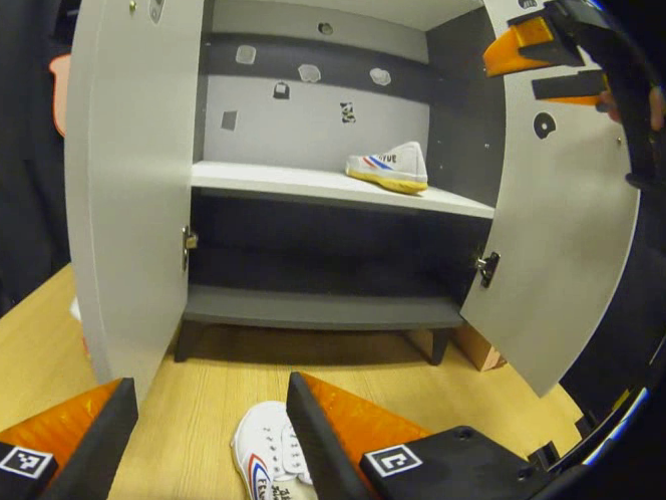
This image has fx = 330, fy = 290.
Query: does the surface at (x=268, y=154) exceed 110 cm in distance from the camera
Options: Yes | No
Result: No
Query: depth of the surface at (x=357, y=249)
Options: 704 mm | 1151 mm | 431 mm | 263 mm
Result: 704 mm
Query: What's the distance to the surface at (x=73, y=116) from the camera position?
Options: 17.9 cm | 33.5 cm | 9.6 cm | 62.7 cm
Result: 9.6 cm
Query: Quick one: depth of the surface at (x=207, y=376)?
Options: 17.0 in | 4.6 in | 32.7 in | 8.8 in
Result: 17.0 in
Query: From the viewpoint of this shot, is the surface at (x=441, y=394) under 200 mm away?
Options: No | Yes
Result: No
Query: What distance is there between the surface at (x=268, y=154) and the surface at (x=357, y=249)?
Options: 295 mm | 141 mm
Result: 295 mm
